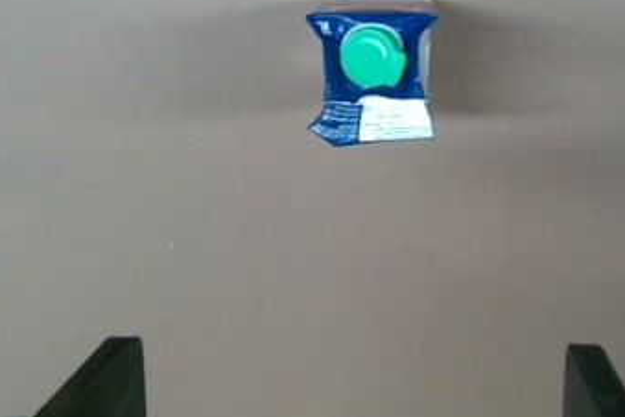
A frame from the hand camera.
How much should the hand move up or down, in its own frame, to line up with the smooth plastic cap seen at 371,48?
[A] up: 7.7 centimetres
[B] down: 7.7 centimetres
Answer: [A]
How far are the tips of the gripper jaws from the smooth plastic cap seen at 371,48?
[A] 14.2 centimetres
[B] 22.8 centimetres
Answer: [B]
